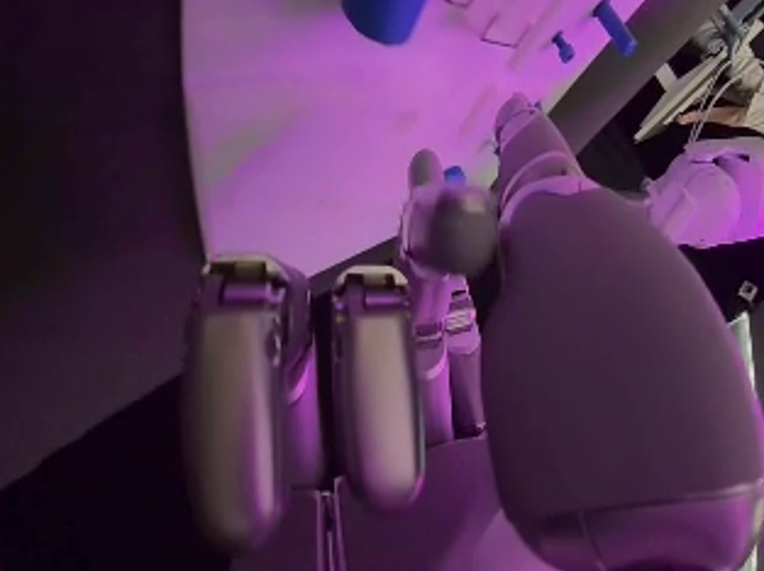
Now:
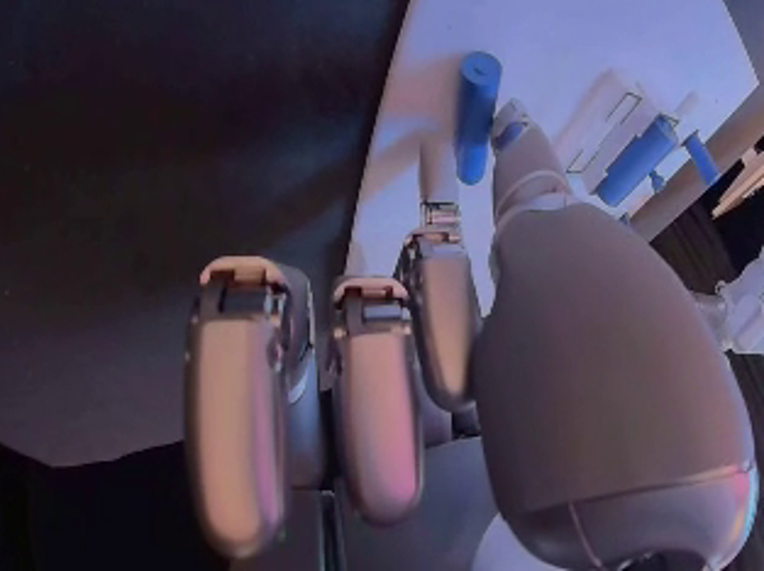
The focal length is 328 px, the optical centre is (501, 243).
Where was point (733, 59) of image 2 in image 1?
out of view
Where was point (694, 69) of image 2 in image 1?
out of view
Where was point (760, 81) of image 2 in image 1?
out of view
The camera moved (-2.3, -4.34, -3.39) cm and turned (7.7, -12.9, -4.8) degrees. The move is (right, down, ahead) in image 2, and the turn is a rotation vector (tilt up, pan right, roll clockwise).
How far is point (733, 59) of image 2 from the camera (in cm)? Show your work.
Match in image 1: out of view, so can't triangulate
Estimated depth: about 21.9 cm
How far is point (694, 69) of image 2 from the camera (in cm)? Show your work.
Match in image 1: out of view, so can't triangulate
Estimated depth: about 20.0 cm
